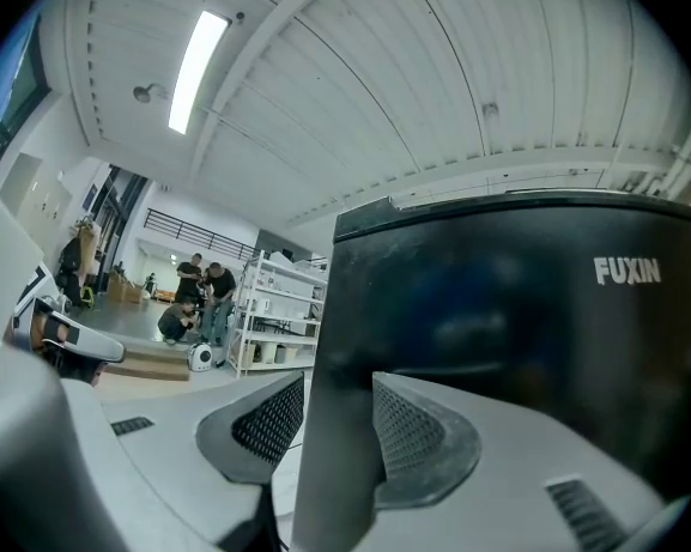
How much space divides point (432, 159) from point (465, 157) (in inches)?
13.55

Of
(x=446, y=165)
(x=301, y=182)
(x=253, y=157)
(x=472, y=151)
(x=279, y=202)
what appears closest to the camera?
(x=472, y=151)

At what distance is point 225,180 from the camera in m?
2.38

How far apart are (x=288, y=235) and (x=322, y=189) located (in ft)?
6.33

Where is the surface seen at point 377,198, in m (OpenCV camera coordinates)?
(0.416, -0.998, 2.218)

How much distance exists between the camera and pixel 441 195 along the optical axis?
2143mm

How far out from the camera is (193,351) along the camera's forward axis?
1978 millimetres

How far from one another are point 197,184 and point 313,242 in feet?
8.99

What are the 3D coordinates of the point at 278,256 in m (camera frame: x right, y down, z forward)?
(-2.144, -0.627, 5.574)

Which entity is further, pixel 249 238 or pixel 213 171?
pixel 249 238

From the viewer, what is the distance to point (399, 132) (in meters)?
1.46

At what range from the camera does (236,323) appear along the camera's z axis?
2816 mm

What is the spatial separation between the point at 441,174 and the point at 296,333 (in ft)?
18.06

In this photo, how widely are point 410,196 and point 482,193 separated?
0.94 m

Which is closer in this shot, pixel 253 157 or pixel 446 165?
pixel 446 165

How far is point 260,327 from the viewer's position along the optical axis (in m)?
4.75

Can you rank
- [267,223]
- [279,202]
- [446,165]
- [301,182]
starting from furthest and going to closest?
[267,223]
[279,202]
[301,182]
[446,165]

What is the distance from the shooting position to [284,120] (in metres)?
1.45

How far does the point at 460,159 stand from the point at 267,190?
2676 mm

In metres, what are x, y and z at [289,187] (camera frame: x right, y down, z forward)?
(-0.834, -1.339, 2.509)

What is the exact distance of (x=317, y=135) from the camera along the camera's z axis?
1.62 meters

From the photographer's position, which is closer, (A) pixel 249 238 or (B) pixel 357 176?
(B) pixel 357 176

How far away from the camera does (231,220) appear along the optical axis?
21.631 ft
